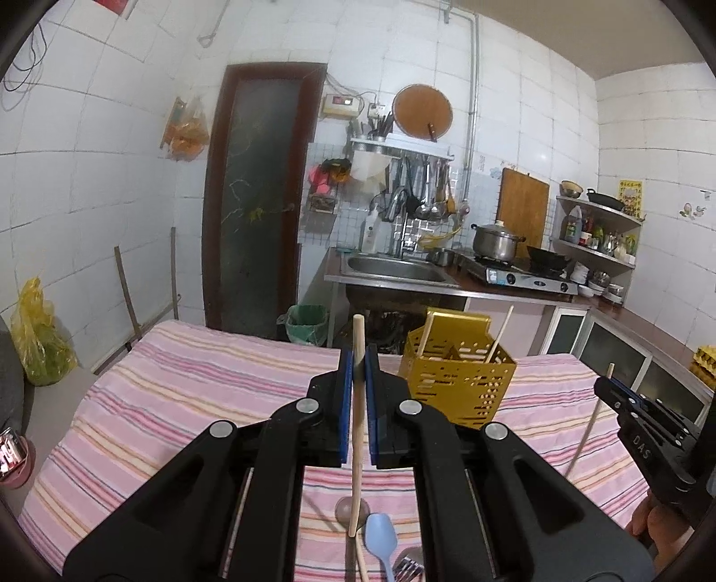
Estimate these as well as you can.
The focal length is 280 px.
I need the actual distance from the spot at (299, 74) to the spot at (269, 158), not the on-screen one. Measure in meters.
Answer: The distance from the spot at (299, 74) to the spot at (269, 158) is 0.56 m.
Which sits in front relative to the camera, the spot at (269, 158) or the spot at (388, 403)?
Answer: Between the spot at (269, 158) and the spot at (388, 403), the one closer to the camera is the spot at (388, 403).
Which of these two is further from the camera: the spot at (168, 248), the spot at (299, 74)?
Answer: Depth comparison of the spot at (168, 248) and the spot at (299, 74): the farther is the spot at (168, 248).
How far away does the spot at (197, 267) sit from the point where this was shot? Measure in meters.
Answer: The spot at (197, 267) sits 1.60 m from the camera.
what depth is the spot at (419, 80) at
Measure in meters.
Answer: The spot at (419, 80) has a depth from the camera of 1.32 m.
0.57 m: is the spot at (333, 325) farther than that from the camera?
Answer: yes
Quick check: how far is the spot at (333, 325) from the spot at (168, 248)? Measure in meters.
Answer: The real-world distance between the spot at (333, 325) and the spot at (168, 248) is approximately 1.21 m.
